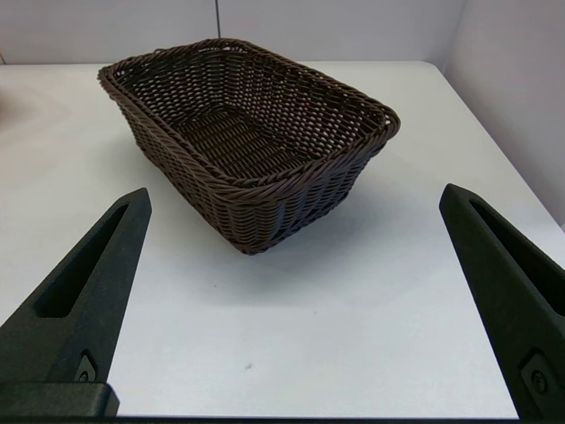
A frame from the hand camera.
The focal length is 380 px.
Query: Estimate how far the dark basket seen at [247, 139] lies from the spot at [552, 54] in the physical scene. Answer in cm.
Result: roughly 34.1 cm
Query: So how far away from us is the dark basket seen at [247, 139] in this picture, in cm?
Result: roughly 45.2 cm
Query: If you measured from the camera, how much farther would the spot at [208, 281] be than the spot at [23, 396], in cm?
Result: roughly 24.9 cm
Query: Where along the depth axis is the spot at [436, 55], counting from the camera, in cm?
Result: roughly 66.1 cm
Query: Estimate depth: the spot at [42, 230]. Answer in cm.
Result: roughly 34.6 cm
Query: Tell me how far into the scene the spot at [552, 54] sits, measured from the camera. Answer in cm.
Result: roughly 42.2 cm
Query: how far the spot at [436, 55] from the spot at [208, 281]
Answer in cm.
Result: roughly 57.7 cm
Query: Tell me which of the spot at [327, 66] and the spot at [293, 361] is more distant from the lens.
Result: the spot at [327, 66]
